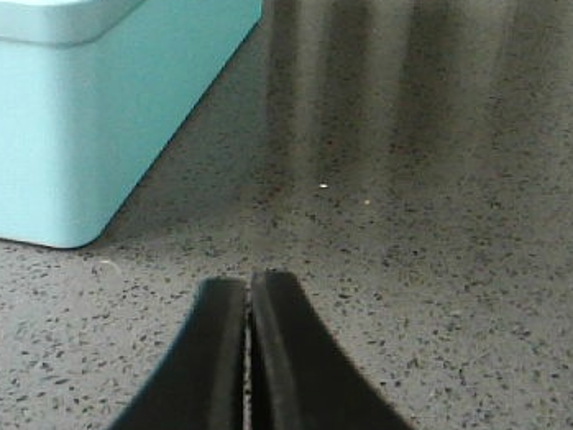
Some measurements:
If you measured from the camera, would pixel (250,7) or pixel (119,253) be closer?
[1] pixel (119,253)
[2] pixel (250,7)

1

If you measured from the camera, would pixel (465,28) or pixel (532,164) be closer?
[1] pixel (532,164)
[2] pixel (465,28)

1

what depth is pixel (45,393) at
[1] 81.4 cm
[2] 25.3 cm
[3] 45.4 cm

2

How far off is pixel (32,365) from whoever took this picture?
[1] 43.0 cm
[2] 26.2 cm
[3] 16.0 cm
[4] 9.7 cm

2

